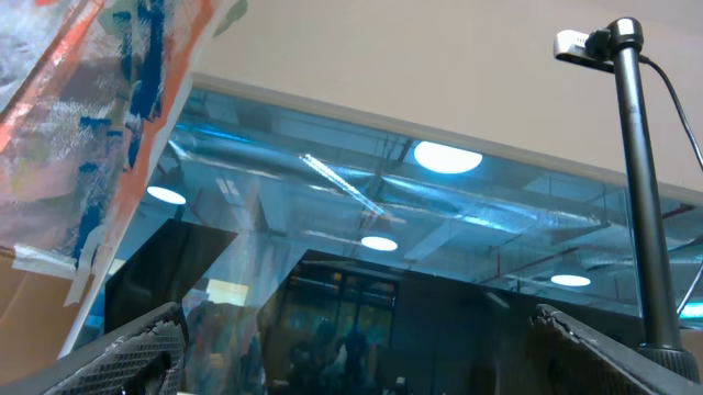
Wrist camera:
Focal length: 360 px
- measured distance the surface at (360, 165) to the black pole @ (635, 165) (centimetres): 237.4
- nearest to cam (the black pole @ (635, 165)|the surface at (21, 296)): black pole @ (635, 165)
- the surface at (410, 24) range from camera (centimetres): 122.4
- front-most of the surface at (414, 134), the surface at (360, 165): surface at (414, 134)
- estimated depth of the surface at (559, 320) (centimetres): 8.2
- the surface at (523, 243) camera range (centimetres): 298.0
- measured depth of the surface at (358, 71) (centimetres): 115.4
